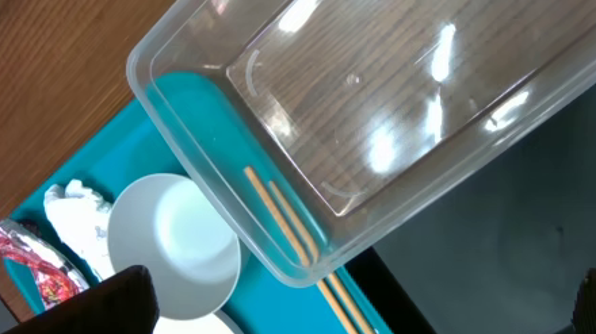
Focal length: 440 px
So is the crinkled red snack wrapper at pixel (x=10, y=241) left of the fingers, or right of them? left
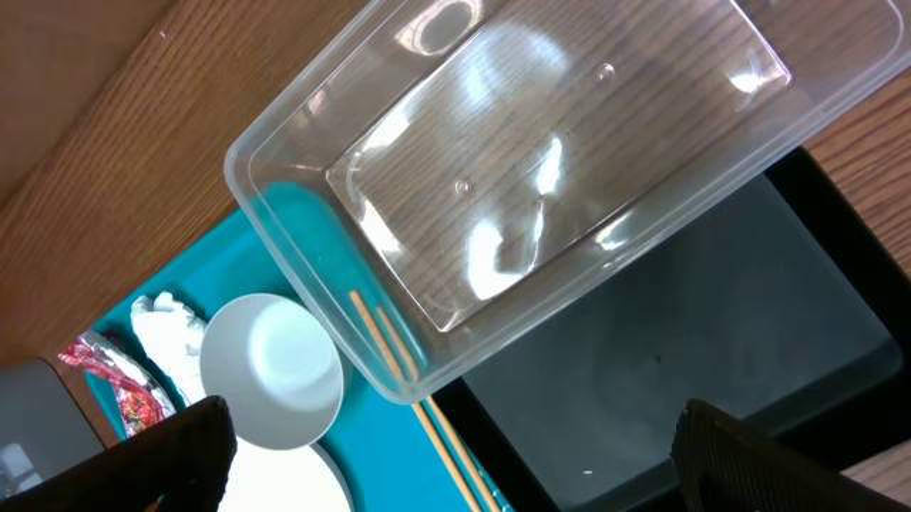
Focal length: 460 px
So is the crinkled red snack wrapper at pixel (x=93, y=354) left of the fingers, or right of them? left
